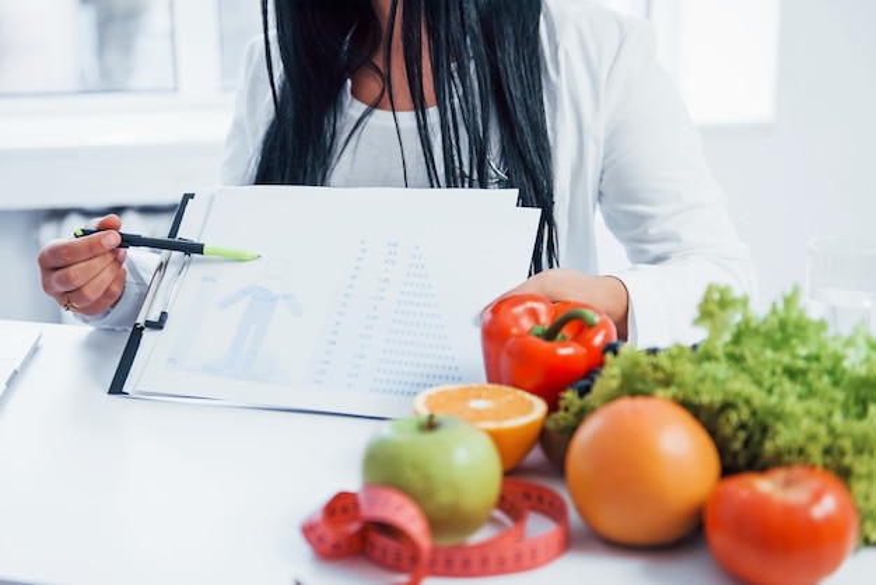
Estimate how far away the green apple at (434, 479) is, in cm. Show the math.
Endpoints: (362, 478), (503, 478)
Actual size ≈ 8.8 cm
Size in pixels = 503 - 362 = 141 px
Focal length ≈ 1100 px
Distance from the camera = focal length × actual size / size in pixels = 1100 × 8.8 / 141 = 68.7 cm
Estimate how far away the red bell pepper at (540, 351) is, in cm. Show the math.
Endpoints: (481, 337), (616, 337)
Actual size ≈ 11.0 cm
Size in pixels = 616 - 481 = 135 px
Distance from the camera = focal length × actual size / size in pixels = 1100 × 11.0 / 135 = 89.6 cm
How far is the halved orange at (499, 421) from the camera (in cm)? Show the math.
Endpoints: (423, 391), (526, 457)
Actual size ≈ 9.2 cm
Size in pixels = √((526 - 423)² + (457 - 391)²) = 122 px
Distance from the camera = focal length × actual size / size in pixels = 1100 × 9.2 / 122 = 83.0 cm
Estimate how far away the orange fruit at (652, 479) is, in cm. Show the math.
Endpoints: (565, 471), (720, 471)
Actual size ≈ 9.8 cm
Size in pixels = 720 - 565 = 155 px
Distance from the camera = focal length × actual size / size in pixels = 1100 × 9.8 / 155 = 69.5 cm
